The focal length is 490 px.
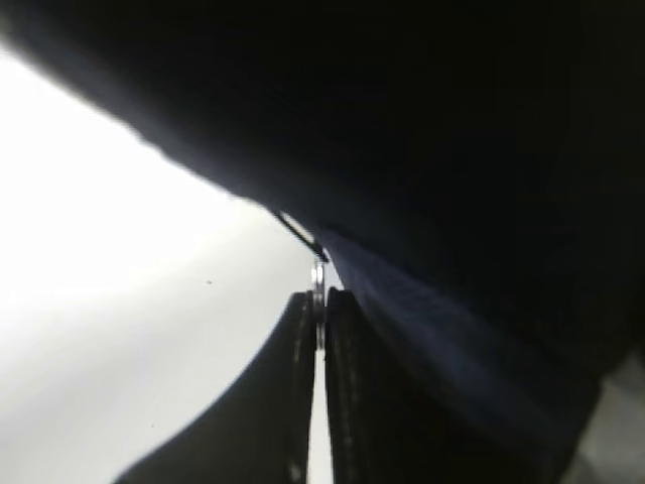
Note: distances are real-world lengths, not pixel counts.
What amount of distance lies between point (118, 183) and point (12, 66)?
190mm

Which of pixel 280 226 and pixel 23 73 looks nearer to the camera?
pixel 280 226

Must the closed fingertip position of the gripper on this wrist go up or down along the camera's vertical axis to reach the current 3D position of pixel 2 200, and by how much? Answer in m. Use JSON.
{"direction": "up", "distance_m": 0.038}

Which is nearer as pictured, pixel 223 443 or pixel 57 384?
pixel 223 443

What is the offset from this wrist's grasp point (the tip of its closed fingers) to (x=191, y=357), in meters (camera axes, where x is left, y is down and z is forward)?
(0.048, 0.024, 0.061)

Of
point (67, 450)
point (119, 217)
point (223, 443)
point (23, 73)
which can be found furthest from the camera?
point (23, 73)

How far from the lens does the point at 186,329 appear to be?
0.190 m

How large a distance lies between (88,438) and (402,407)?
0.150 m

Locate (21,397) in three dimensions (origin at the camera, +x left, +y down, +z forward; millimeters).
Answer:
(120, 69, 197)

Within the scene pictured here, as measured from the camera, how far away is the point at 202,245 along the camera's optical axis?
210mm

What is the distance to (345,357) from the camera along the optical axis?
0.289 ft

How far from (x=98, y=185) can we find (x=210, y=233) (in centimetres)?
8.4

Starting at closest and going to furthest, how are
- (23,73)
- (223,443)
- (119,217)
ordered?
1. (223,443)
2. (119,217)
3. (23,73)

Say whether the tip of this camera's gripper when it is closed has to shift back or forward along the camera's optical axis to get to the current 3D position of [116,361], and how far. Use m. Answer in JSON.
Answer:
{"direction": "forward", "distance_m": 0.071}

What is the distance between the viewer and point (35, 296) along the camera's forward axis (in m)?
0.225

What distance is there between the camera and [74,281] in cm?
22.3

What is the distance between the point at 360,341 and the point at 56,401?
0.503 ft

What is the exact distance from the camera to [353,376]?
81mm

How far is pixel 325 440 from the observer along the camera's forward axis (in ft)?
0.499

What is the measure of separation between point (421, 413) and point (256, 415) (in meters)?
0.024

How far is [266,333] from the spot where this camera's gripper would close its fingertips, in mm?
61

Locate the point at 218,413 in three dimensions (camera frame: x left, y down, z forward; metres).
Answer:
(0.015, 0.027, 0.071)

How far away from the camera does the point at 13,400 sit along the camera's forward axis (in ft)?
0.647

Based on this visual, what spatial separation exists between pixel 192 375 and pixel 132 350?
0.102 feet

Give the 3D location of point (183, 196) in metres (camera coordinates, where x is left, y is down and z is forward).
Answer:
(0.066, -0.013, 0.231)

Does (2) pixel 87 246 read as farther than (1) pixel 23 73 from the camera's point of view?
No

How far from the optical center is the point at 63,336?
0.207m
